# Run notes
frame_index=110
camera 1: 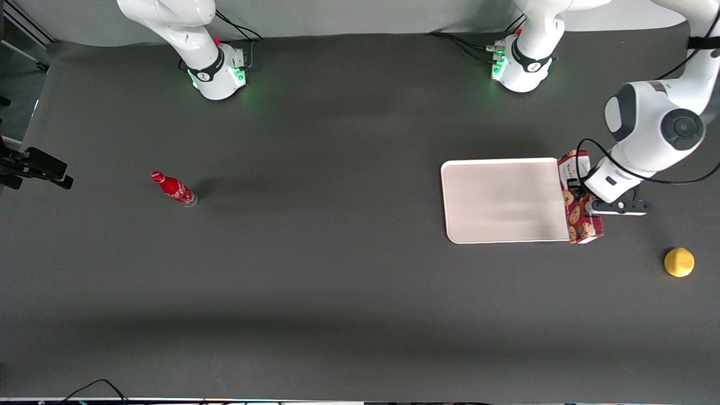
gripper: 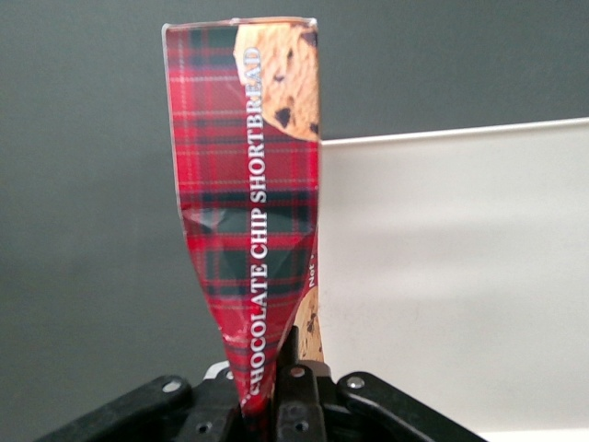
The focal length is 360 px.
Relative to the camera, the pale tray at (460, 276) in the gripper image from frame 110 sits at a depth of 287 millimetres.
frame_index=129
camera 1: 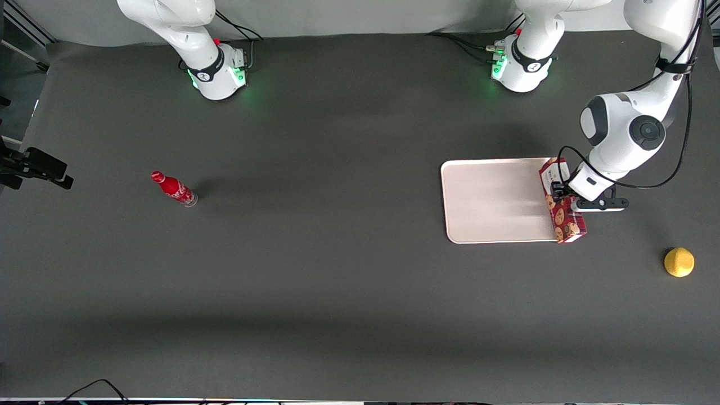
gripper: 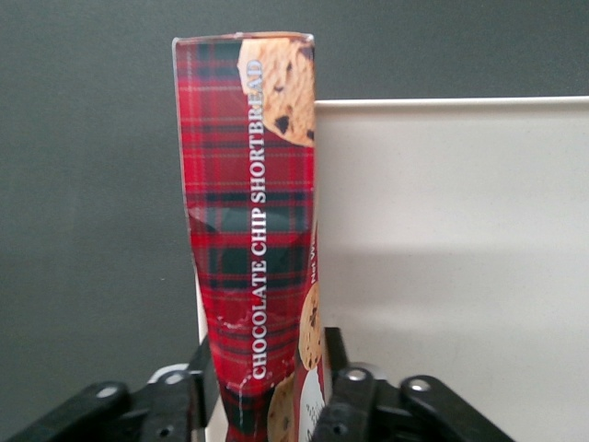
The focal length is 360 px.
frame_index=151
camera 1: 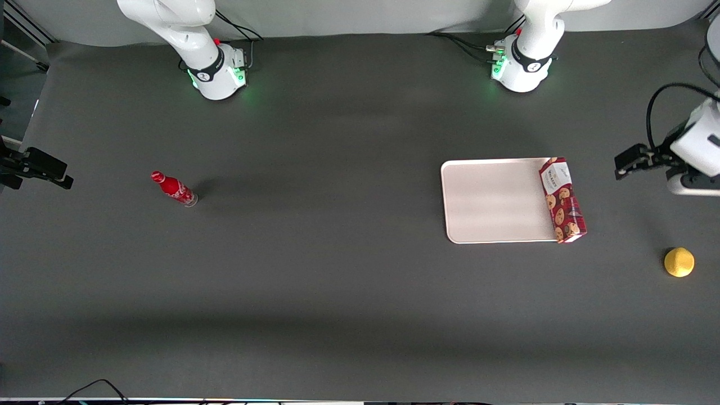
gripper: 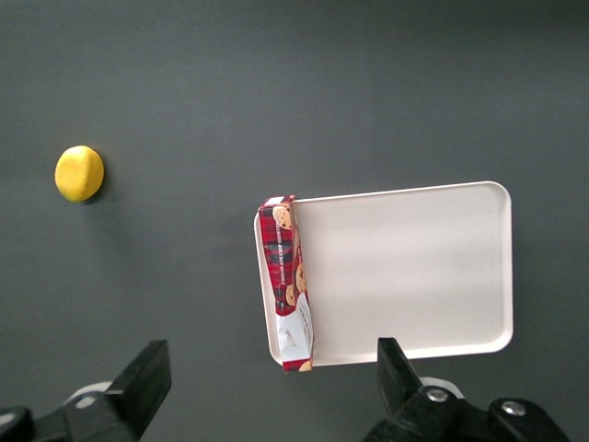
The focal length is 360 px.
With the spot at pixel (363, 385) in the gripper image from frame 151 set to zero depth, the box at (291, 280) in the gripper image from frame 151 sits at -111 millimetres.
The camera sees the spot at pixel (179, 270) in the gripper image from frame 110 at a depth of 302 millimetres.
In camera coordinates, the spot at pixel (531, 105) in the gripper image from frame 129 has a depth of 191 millimetres.
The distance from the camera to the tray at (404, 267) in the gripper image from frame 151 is 530 millimetres.
